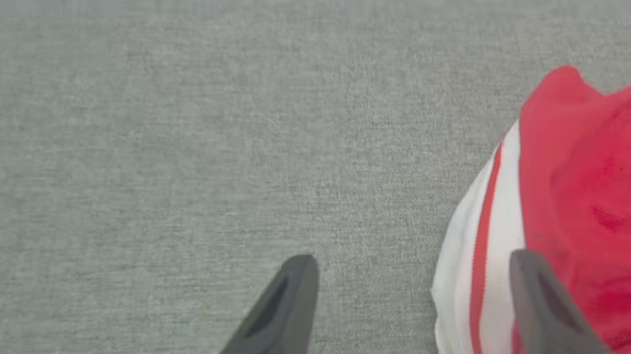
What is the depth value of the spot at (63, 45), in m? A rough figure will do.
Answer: 0.23
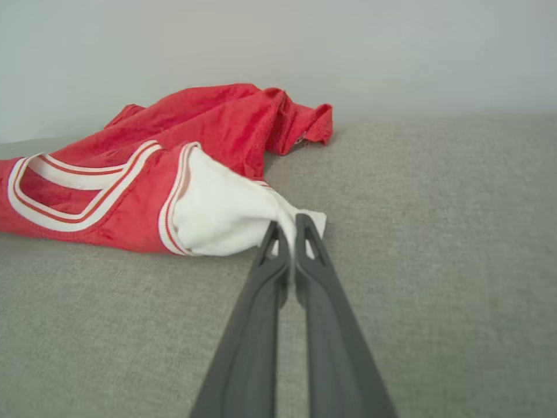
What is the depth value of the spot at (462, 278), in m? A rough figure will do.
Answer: 0.17
